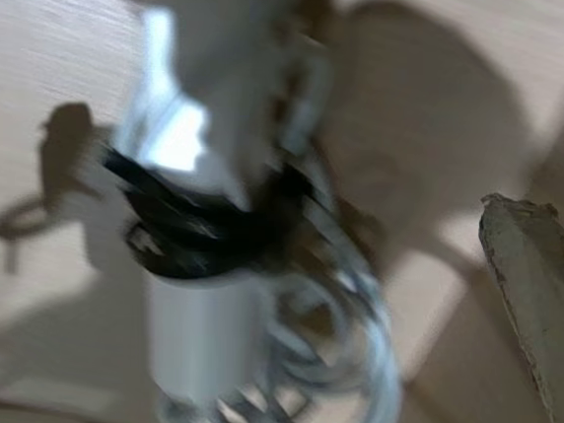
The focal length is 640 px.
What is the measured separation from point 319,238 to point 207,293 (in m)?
0.05

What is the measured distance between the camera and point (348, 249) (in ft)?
0.72

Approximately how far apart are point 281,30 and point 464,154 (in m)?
0.09

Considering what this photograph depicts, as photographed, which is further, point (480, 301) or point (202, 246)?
point (480, 301)

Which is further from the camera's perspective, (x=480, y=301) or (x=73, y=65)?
(x=480, y=301)

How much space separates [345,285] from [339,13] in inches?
3.52

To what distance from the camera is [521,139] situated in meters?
0.23

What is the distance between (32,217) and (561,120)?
177 millimetres

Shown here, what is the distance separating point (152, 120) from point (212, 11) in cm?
3.1

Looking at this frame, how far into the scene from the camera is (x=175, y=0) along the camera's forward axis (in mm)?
156

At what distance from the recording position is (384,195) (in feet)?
0.74

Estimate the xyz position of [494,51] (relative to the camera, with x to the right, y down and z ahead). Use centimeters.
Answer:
(6.4, -4.9, 21.2)

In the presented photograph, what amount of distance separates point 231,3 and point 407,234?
4.40 inches

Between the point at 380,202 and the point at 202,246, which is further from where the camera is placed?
the point at 380,202

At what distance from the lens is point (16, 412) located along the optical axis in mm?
241

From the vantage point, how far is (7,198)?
0.20 meters

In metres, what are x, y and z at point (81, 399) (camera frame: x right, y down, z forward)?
(-0.080, 0.075, 0.242)

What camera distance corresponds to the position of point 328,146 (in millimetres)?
216

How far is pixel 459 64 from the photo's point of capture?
211 millimetres

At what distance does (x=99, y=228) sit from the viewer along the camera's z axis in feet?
0.69

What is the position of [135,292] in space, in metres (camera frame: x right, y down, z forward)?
(-0.053, 0.029, 0.224)
